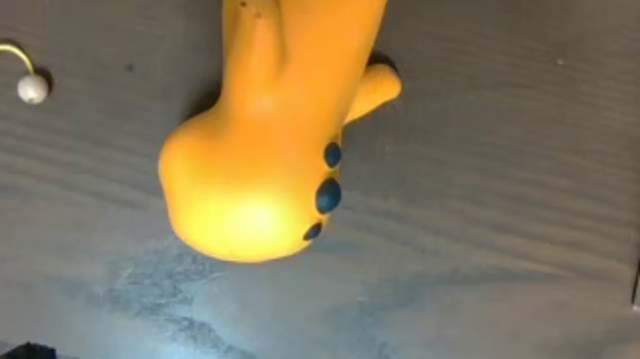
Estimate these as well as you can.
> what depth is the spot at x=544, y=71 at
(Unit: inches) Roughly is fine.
12 inches.
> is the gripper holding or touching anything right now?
No, nothing is visibly being held or touched by the gripper.
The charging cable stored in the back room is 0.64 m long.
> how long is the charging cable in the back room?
The charging cable is 0.64 m long.
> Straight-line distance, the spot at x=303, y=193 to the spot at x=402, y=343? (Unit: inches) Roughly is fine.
4 inches.
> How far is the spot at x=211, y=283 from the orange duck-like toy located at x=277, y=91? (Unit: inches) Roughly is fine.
4 inches.
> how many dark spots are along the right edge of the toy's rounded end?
There are three dark spots there.
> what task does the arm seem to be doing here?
Possibly reaching for the orange toy
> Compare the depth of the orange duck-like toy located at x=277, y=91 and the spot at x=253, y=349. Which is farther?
The spot at x=253, y=349.
